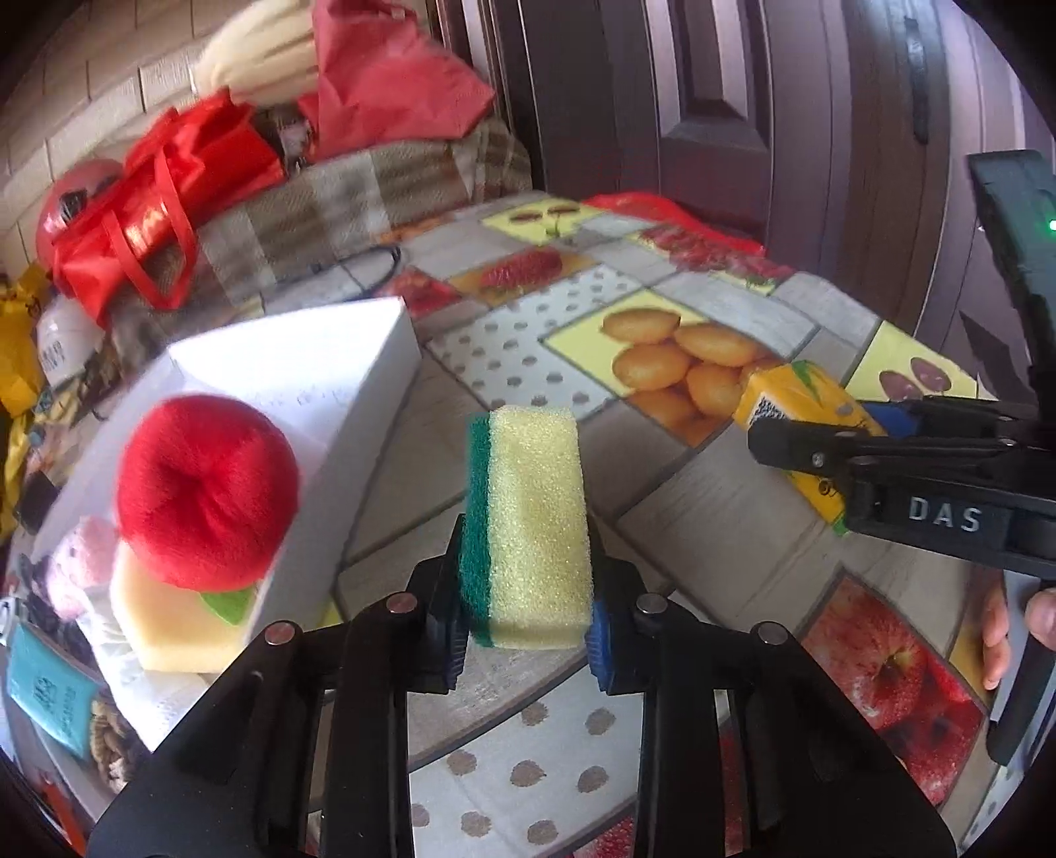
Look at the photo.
Suppose the frame were flipped horizontally; would the pale yellow sponge near (536, 507) then be leftward of the red plush ball near (206, 480)? -> yes
Nudge the red plush ball near (206, 480) a little rightward in the picture: are the pale yellow sponge near (536, 507) and the red plush ball near (206, 480) then closer together or further apart? -> closer together
